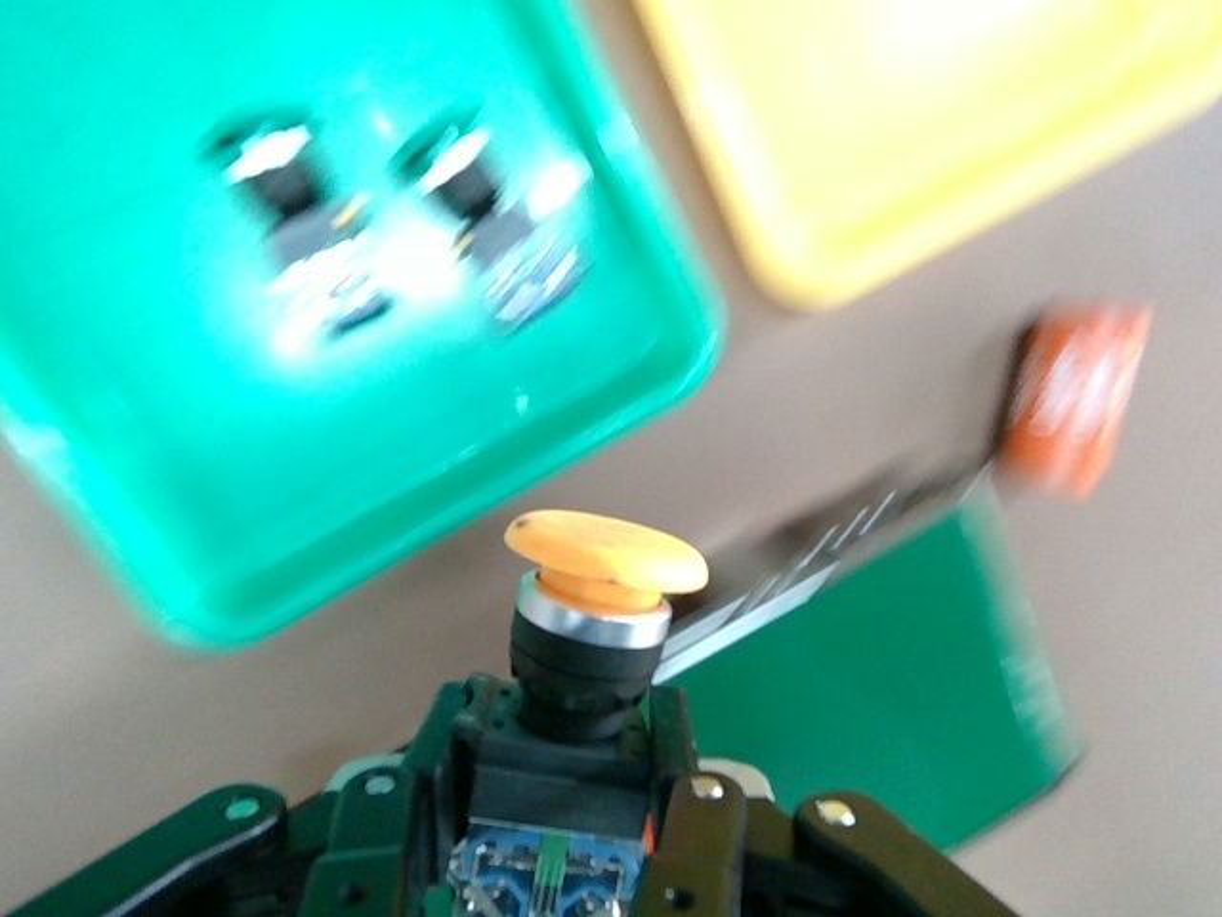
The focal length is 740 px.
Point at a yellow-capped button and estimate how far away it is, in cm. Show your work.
Location: (604, 564)
Edge pixels: (515, 551), (705, 583)
Size in pixels = √((705 - 515)² + (583 - 551)²) = 193 px
Physical size ≈ 3.6 cm
Depth = focal length × physical size / size in pixels = 740 × 3.6 / 193 = 13.8 cm
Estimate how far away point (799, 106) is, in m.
0.33
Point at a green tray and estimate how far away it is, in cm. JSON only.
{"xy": [243, 463], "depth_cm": 30.3}
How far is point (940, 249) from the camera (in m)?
0.35
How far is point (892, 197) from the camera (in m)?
0.34
